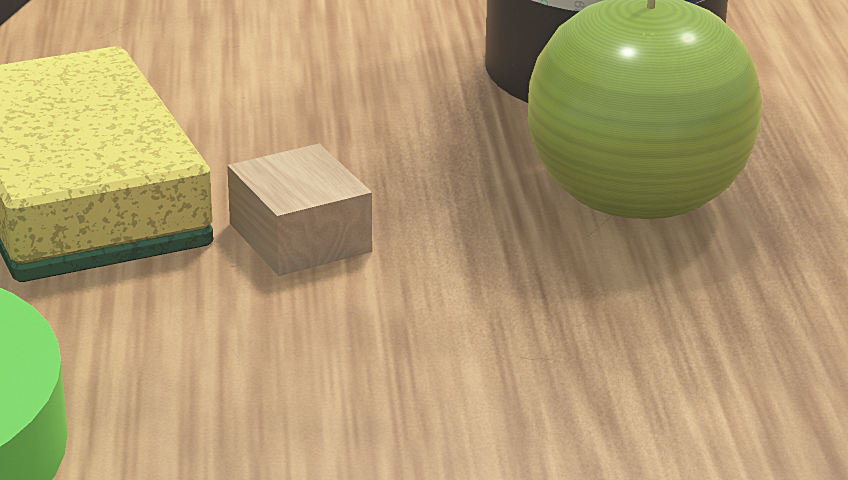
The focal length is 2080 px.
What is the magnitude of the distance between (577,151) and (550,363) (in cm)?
7.7

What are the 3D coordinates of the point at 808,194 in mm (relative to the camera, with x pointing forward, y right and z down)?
(689, 128, -15)

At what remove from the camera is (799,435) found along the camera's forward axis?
570 millimetres

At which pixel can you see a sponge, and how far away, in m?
[93,168], 0.640 m

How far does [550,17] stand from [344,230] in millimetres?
129

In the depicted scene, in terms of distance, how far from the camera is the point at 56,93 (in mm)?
685

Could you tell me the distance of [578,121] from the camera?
639mm

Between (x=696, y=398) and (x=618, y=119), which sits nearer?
(x=696, y=398)

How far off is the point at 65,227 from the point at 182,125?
0.107 meters

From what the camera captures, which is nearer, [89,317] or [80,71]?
[89,317]

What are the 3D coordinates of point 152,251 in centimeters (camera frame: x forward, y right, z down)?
(64.7, -8.5, 0.4)

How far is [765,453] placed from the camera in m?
0.562

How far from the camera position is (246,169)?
655 millimetres

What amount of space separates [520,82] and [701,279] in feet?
0.443

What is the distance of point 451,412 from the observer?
577 mm

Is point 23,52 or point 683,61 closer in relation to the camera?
point 683,61

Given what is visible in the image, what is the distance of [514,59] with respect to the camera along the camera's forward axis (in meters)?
0.744

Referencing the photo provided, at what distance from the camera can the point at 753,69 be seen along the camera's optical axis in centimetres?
65.3
